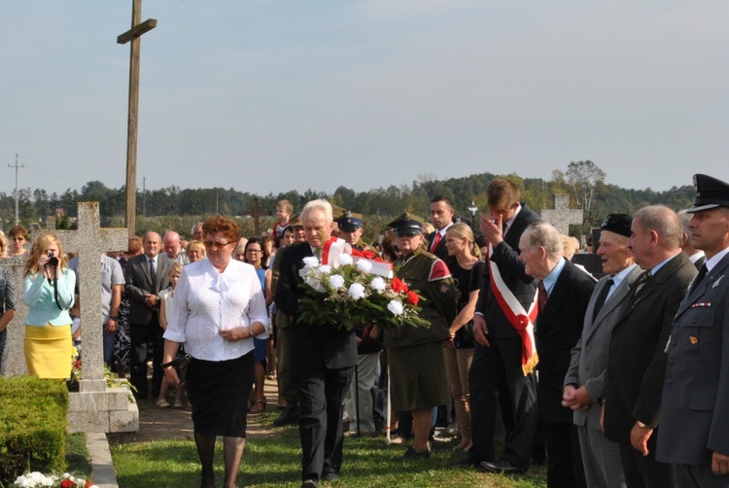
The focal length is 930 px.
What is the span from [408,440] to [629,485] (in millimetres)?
4253

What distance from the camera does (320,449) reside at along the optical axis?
7.29 metres

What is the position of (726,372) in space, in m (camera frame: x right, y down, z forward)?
(1.54, 0.55, 3.95)

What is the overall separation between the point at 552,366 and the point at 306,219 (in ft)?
7.41

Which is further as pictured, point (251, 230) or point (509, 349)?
point (251, 230)

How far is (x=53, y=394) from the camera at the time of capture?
24.7ft

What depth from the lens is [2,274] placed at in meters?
10.1

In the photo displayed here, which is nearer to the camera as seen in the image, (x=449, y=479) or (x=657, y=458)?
(x=657, y=458)

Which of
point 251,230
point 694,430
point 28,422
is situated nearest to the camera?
point 694,430

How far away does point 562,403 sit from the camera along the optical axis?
6.11 meters

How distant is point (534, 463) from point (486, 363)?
3.67ft

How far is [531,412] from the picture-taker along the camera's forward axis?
7.61 metres

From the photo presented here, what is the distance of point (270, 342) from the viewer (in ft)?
43.4

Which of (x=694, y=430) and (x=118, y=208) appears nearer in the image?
(x=694, y=430)

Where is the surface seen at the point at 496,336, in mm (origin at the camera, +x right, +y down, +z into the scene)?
(1071, 755, 7570)

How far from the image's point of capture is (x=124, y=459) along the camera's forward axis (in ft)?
28.9

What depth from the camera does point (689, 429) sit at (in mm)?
4133

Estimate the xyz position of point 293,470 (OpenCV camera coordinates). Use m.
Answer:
(-0.62, 1.97, 8.11)

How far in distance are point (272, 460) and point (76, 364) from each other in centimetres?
310

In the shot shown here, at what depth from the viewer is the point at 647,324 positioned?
16.2 feet

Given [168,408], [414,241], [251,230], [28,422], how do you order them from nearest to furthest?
[28,422] → [414,241] → [168,408] → [251,230]

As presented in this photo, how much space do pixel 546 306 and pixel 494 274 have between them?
3.53ft

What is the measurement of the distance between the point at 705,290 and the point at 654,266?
31.1 inches
